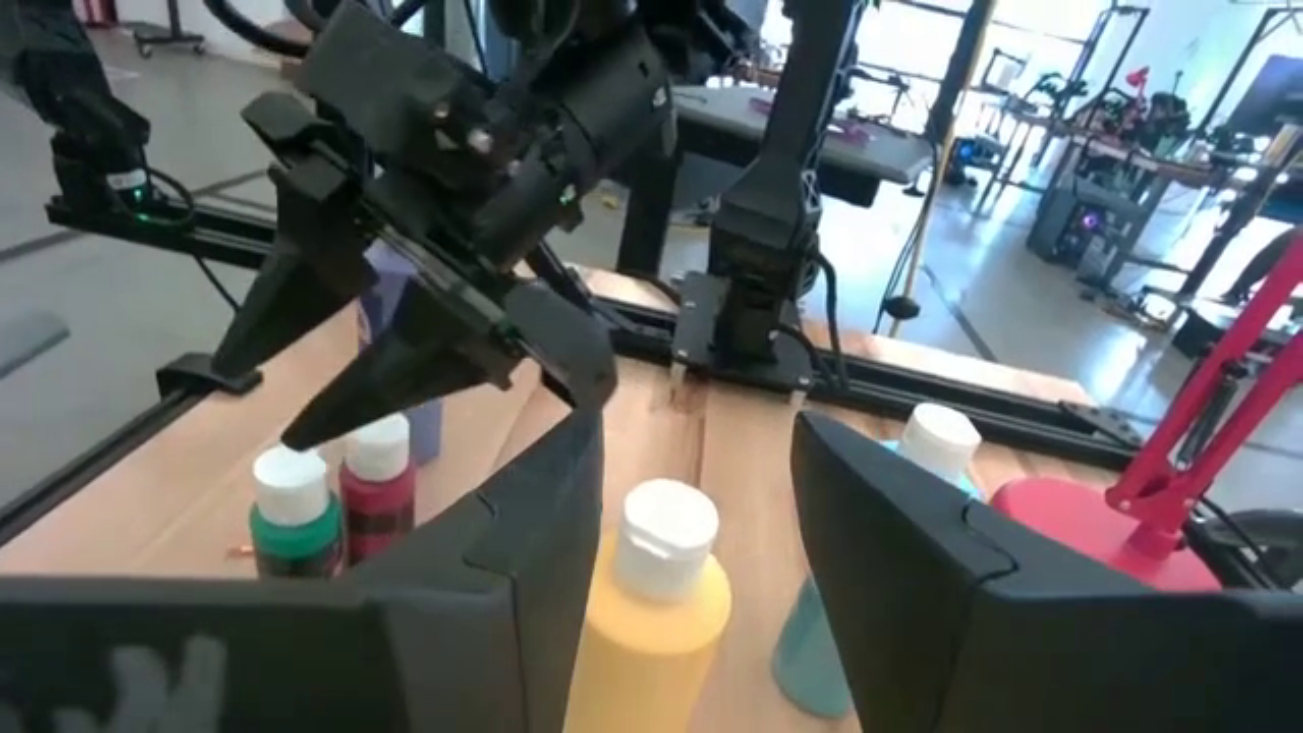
<question>Suppose a leash fixed at the camera lets a toy go as far as the white cap at pixel x=672, y=516 at most. Could the toy get to the red paint bottle at pixel x=377, y=471?</question>
<answer>No.</answer>
<question>To help a person at the camera spot the red paint bottle at pixel x=377, y=471, should I tell them it's left or right of the yellow bottle at pixel x=658, y=597?</question>
<answer>Left.</answer>
<question>If a tool sweeps the red paint bottle at pixel x=377, y=471 rightward in the camera image, does the red paint bottle at pixel x=377, y=471 get closer to the yellow bottle at pixel x=658, y=597?</question>
<answer>Yes.</answer>
<question>Is the claim 'the white cap at pixel x=672, y=516 is nearer the camera than the red paint bottle at pixel x=377, y=471' true?</question>
<answer>Yes.</answer>
